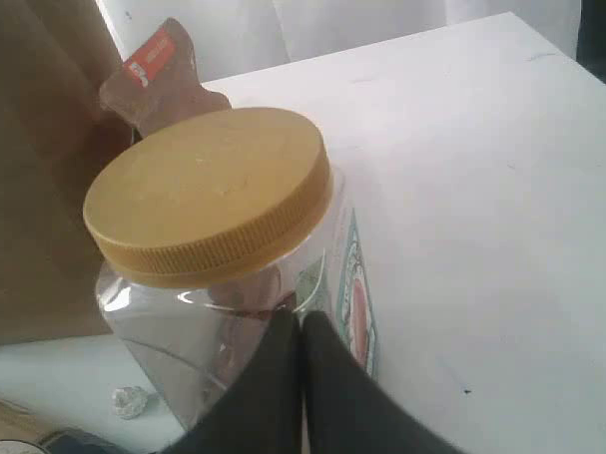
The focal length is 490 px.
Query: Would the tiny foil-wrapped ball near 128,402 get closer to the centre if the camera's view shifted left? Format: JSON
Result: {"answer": "yes"}
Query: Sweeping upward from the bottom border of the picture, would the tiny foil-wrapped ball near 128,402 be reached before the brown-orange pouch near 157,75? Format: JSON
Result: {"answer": "yes"}
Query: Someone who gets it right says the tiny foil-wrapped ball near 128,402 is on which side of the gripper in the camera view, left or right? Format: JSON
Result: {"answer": "left"}
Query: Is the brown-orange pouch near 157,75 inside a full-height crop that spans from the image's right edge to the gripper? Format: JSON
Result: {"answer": "no"}
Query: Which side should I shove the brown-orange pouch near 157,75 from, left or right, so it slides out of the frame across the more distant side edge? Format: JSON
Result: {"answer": "left"}
